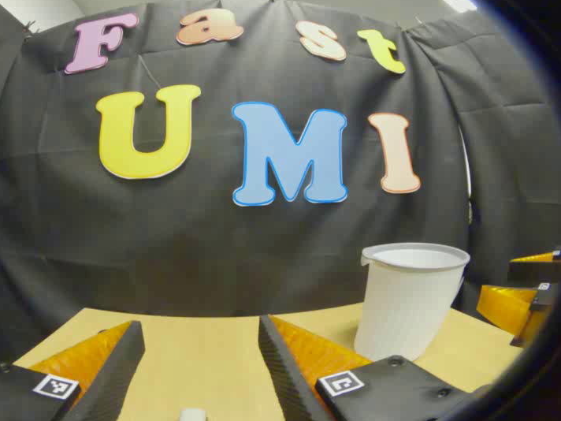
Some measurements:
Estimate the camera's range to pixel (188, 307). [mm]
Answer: 529mm
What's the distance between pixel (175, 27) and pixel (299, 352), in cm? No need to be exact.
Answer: 80cm
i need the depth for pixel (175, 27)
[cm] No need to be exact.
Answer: 48cm
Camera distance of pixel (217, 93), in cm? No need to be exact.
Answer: 52cm
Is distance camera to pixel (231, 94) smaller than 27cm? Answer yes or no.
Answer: No
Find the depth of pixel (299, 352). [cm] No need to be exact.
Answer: 10cm
